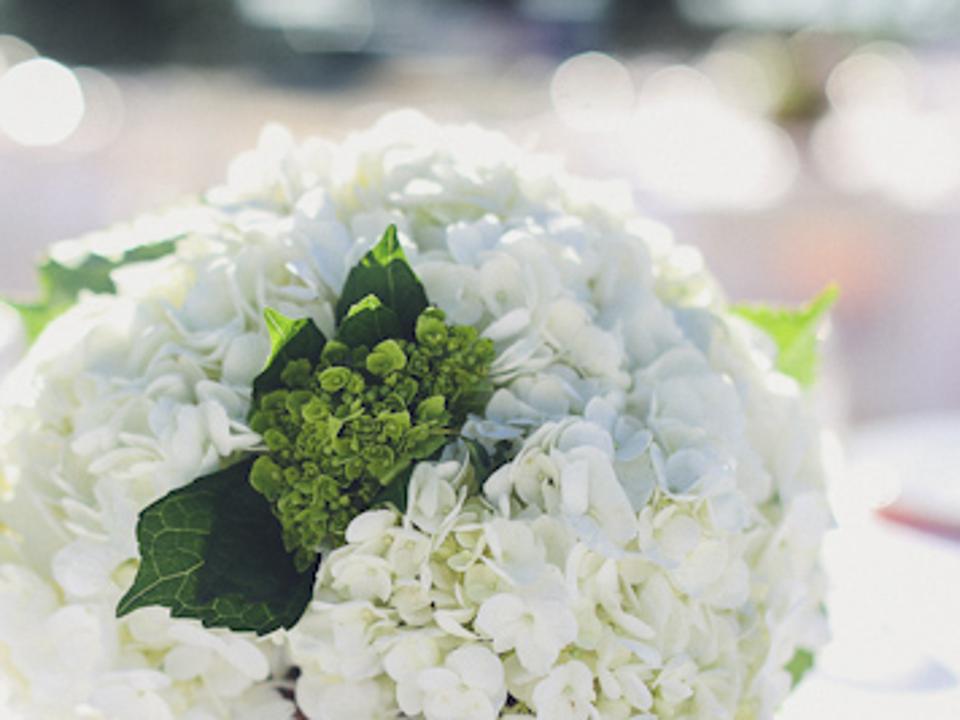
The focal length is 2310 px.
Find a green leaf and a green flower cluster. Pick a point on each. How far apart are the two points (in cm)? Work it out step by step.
Green leaf: pixel (219, 556), depth: about 63.1 cm
Green flower cluster: pixel (360, 424), depth: about 62.4 cm
Gap in the image plane: about 5.2 cm
Depth gap = 63.1 - 62.4 = 0.7 cm
Distance = sqrt(gap in the image plane^2 + depth gap^2) = sqrt(5.2^2 + 0.7^2) = 5.2 cm
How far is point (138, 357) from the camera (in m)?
0.663
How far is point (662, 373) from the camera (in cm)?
66.4
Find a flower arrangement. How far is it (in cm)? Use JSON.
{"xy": [405, 478], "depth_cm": 63.3}
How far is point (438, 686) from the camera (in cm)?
63.1
